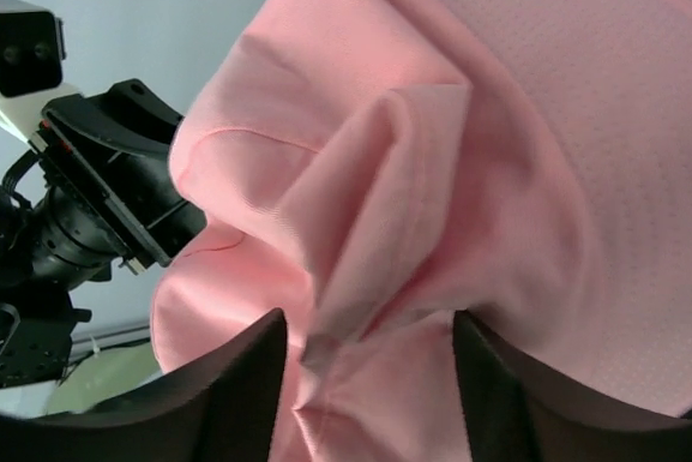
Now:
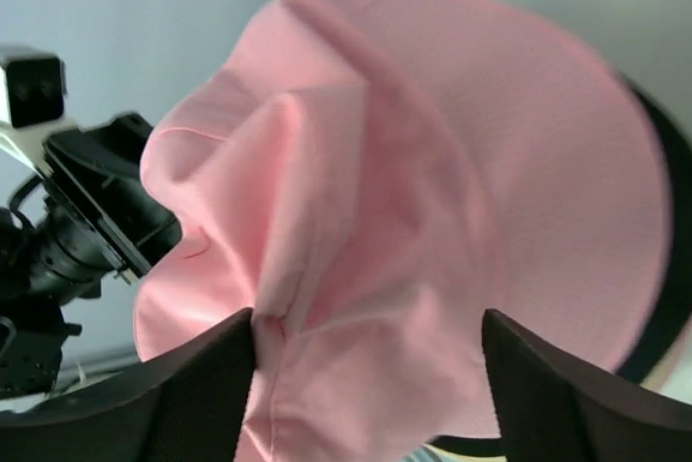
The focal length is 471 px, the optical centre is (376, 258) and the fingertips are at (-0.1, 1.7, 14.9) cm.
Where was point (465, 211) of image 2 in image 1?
[561, 210]
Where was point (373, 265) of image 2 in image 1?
[447, 274]
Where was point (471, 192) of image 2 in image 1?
[570, 191]
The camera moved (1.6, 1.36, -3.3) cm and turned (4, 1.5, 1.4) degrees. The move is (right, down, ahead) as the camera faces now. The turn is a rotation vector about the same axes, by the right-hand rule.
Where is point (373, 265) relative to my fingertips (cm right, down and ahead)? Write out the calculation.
In image 1: (447, 274)
Lens distortion: small
Without the rotation = (447, 274) rotated by (-4, -1.5, -1.4) degrees = (436, 305)
Parallax in x = 436 - 373 = 63 px
Pixels from centre = 436 - 376 = 60 px
Depth = (focal length * move right - pixels from centre * move ahead) / parallax = (471 * 1.6 - 60 * (-3.3)) / 63 = (753.6 - (-198)) / 63 = 951.6 / 63 = 15.1 cm
Right of the camera = (x - centre x) * depth / focal length = (373 - 376) * 15.1 / 471 = -0.1 cm
Down from the camera = (y - centre y) * depth / focal length = (265 - 258) * 15.1 / 471 = 0.2 cm
From the fingertips = (right, down, depth) - fingertips = (-0.1, 0.2, 15.1) - (-0.1, 1.7, 14.9) = (0.0, -1.5, 0.2) cm
Between the fingers? maybe
